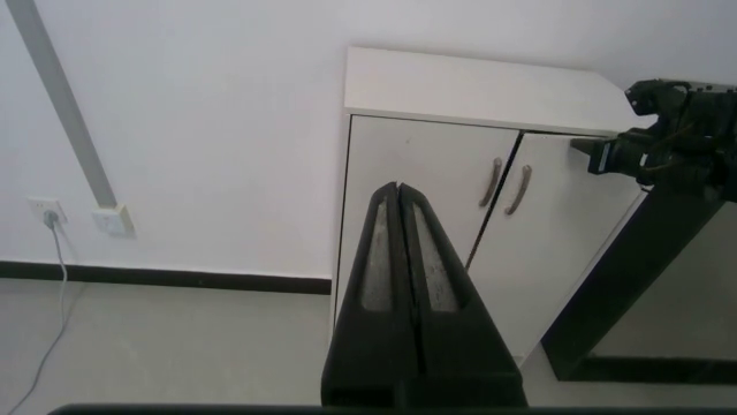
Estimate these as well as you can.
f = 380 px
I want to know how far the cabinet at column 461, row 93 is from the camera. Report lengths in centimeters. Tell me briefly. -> Close to 59 centimeters.
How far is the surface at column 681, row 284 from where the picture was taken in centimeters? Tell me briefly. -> Maybe 79 centimeters.
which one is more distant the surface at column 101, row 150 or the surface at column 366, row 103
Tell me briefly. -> The surface at column 101, row 150, by depth.
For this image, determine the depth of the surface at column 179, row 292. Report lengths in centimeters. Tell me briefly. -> 113 centimeters, roughly.
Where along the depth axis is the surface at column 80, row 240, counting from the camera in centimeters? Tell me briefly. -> About 104 centimeters.
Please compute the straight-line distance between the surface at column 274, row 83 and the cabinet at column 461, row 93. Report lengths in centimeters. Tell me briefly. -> Looks like 39 centimeters.
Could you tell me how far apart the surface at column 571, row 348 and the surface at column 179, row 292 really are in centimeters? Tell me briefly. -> roughly 113 centimeters
